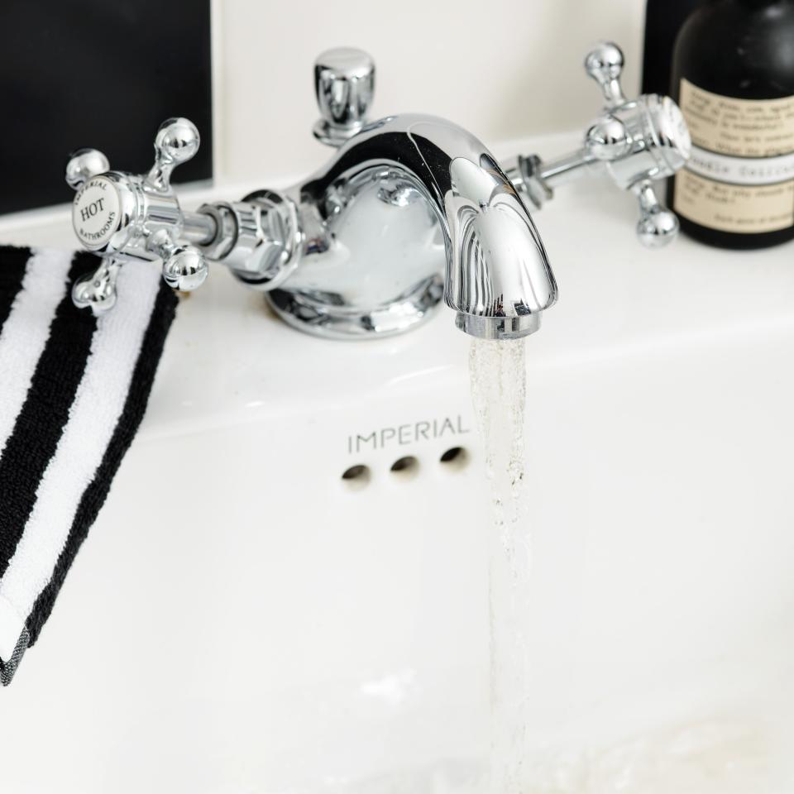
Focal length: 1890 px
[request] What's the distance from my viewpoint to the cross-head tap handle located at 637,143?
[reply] About 25.0 inches
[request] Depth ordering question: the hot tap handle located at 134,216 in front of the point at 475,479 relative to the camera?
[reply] Yes
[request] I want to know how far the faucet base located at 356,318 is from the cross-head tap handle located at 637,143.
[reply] About 4.6 inches
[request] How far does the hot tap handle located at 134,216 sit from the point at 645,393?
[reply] About 8.2 inches
